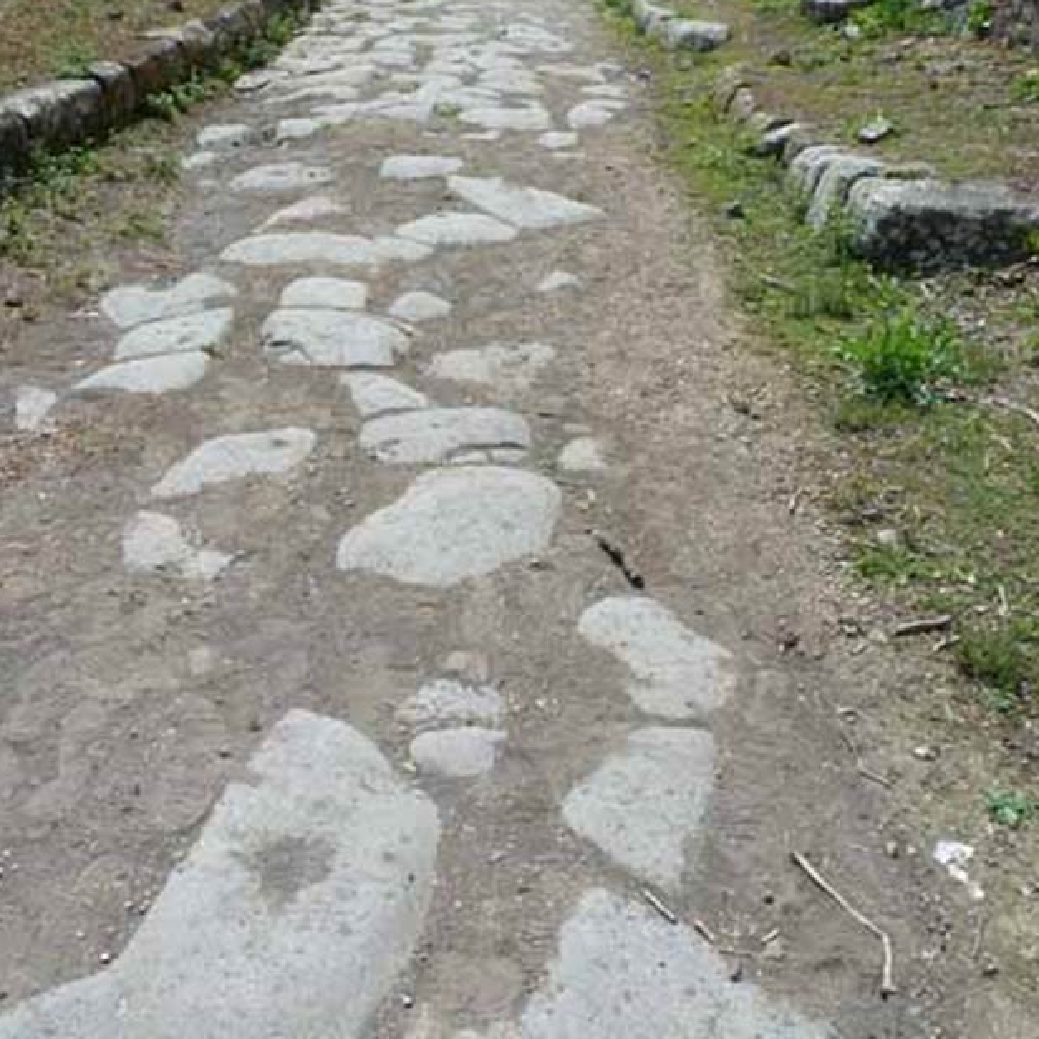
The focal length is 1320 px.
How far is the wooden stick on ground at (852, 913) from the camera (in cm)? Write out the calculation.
Edges: (798, 851), (894, 993)
Actual size ≈ 25.9 cm
Size in pixels = √((894 - 798)² + (993 - 851)²) = 171 px
Distance = focal length × actual size / size in pixels = 1320 × 25.9 / 171 = 199.9 cm
